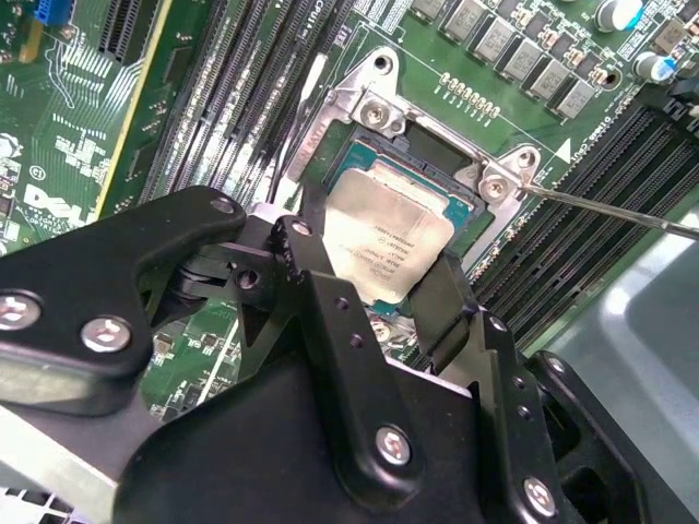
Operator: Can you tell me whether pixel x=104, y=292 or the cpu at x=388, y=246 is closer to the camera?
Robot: I'd say pixel x=104, y=292.
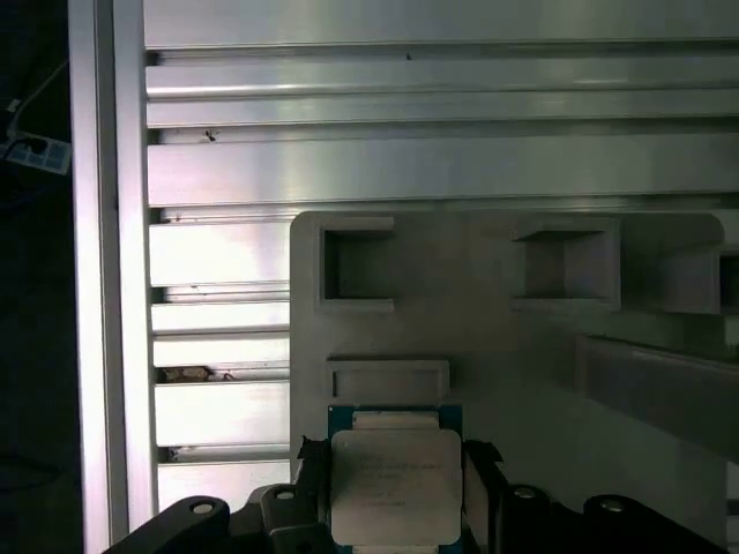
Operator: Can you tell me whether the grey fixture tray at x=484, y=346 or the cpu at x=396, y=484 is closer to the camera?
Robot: I'd say the cpu.
